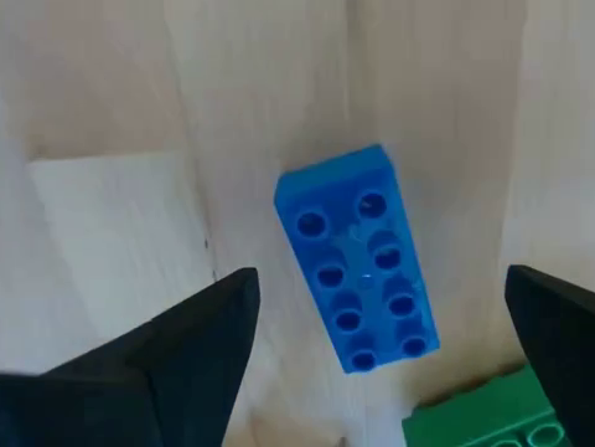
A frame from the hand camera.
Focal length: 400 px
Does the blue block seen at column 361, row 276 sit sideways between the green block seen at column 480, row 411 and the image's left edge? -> yes
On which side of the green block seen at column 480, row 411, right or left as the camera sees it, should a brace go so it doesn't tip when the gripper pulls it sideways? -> left
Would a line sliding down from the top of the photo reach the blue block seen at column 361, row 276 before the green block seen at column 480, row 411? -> yes
